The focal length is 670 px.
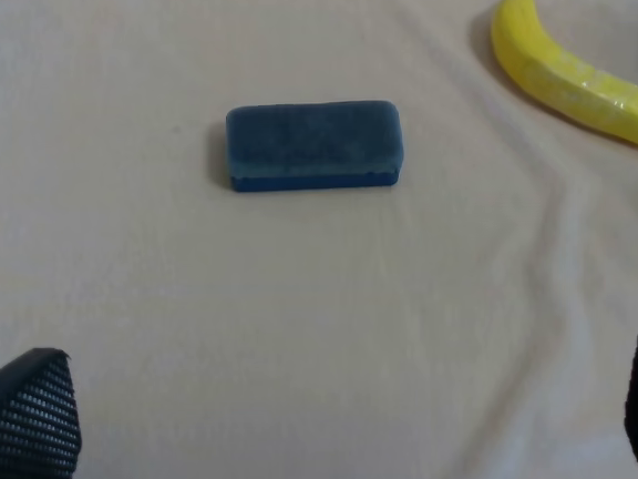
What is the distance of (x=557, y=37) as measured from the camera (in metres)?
0.528

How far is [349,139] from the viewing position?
435 mm

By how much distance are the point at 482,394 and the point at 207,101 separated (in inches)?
10.82

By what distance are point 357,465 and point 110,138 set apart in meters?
0.273

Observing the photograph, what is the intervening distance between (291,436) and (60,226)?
0.198 meters

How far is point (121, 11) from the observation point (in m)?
0.535

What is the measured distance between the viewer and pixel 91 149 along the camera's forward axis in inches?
18.20

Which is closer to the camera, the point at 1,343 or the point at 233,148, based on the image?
the point at 1,343

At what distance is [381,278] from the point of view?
41.0 cm

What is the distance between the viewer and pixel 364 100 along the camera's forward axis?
48.8 centimetres

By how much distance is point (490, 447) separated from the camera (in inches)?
14.07

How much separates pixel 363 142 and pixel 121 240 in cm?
16.5

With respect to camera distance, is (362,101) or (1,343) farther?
(362,101)

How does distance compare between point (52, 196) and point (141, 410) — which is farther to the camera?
point (52, 196)

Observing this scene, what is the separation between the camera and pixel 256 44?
0.517 meters

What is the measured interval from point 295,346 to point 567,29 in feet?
1.119

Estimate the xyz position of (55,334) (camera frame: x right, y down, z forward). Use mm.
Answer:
(-149, 54, 391)

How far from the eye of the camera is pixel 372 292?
0.405 m

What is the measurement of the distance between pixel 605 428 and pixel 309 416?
0.158m

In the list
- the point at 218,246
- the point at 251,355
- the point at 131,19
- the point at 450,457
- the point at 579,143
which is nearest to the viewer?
the point at 450,457

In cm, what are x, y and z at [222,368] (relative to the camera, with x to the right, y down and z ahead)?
(-5.4, 7.2, 38.0)

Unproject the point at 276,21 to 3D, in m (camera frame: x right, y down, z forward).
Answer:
(-0.033, -0.171, 0.530)

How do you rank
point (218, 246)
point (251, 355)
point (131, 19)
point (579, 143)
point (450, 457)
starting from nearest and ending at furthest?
point (450, 457) < point (251, 355) < point (218, 246) < point (579, 143) < point (131, 19)
